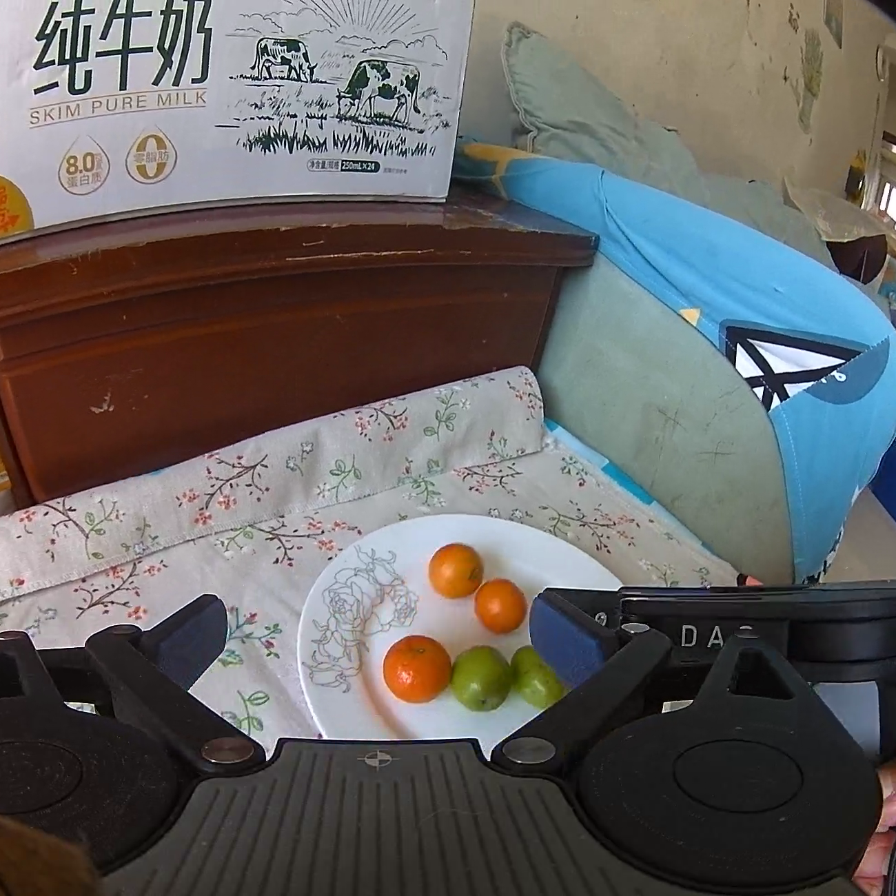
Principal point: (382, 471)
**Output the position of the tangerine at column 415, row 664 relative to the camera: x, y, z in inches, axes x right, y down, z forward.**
0.6, 3.3, 8.8

